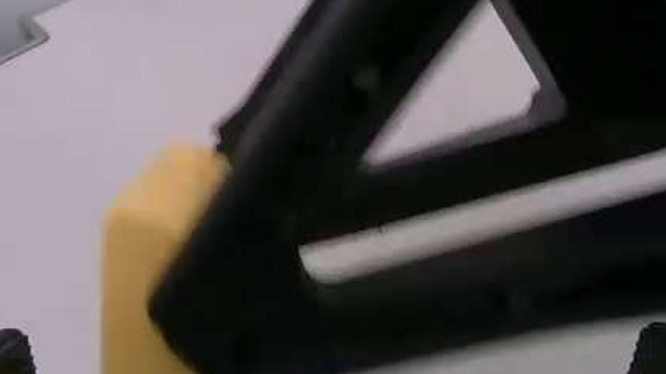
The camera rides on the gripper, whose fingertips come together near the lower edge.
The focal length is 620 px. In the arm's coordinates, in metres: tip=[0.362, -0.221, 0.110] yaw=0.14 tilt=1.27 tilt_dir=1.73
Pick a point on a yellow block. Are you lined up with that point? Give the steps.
Yellow block: pixel (168, 359)
Where the gripper would land if lowered straight down: (333, 360)
Offset right in the image ≈ -0.015 m
Offset up in the image ≈ -0.015 m
Image right, in the arm's axes = (cos(yaw), sin(yaw)) = (cos(0.14), sin(0.14)) = (0.990, 0.140)
Image up, in the arm's axes = (-sin(yaw), cos(yaw)) = (-0.140, 0.990)
Move = offset right * image right + offset up * image up = -0.015 * (0.990, 0.140) + (-0.015) * (-0.140, 0.990) = (-0.013, -0.017) m
New position = tip + move = (0.362, -0.221) + (-0.013, -0.017) = (0.349, -0.238) m
Length of the move = sqrt((-0.013)^2 + (-0.017)^2) = 0.021 m
Lined up (within 0.02 m)? 0.021 >= 0.02, so no
